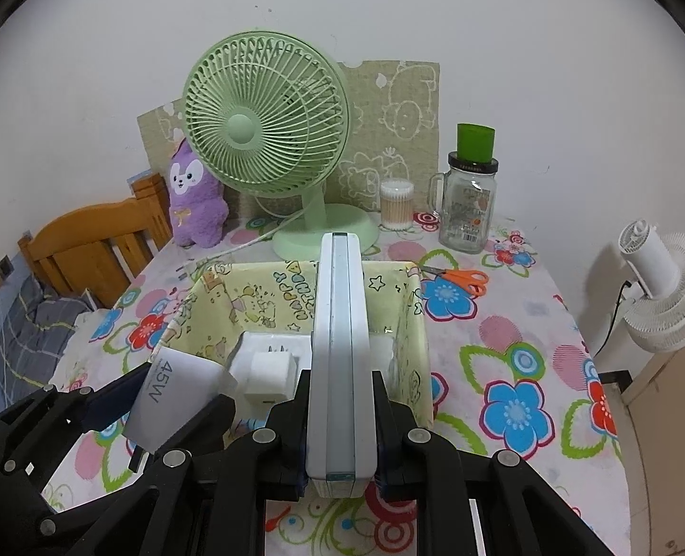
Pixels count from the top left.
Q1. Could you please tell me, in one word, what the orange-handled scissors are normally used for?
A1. Cutting

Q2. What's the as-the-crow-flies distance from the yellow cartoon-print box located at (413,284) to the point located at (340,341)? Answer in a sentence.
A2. The 3D distance between the yellow cartoon-print box located at (413,284) and the point located at (340,341) comes to 13.2 cm.

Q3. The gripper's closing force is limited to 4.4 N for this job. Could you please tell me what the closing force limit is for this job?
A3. 4.4 N

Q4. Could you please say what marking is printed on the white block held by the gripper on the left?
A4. The text "45W"

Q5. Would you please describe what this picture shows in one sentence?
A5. Two black grippers hold white objects over a table with a yellow cartoon-print box, a green fan, a purple plush toy, a glass jar and a pair of scissors on it.

